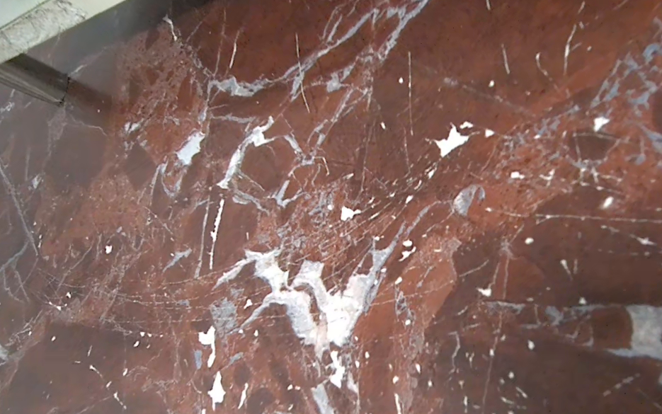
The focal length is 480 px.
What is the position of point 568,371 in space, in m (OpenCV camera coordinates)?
(0.070, 0.045, 0.127)

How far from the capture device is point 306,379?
187 millimetres

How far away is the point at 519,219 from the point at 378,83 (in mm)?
86

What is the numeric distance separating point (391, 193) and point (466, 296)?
0.166ft

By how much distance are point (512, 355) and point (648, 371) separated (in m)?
0.038

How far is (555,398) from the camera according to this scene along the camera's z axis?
0.127 meters

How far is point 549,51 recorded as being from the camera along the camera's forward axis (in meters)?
0.160

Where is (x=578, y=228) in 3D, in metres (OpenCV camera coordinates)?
(0.076, 0.006, 0.137)

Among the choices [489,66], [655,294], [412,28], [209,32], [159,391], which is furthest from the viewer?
[209,32]

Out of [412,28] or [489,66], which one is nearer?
[489,66]

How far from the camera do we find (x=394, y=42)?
0.207 metres

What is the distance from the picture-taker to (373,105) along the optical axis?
20.5 cm

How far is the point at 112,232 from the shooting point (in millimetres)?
306

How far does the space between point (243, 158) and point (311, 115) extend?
0.043 meters

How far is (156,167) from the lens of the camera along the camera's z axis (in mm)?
295

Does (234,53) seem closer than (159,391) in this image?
No

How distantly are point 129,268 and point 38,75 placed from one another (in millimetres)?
184

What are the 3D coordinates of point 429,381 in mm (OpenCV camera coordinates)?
(33, 55, 154)

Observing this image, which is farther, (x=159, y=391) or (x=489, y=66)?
(x=159, y=391)

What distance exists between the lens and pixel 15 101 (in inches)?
17.89

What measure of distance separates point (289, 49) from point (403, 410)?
16.9 cm

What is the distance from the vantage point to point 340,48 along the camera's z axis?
227mm

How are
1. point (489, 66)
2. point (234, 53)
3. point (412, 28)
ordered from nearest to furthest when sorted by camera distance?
point (489, 66)
point (412, 28)
point (234, 53)
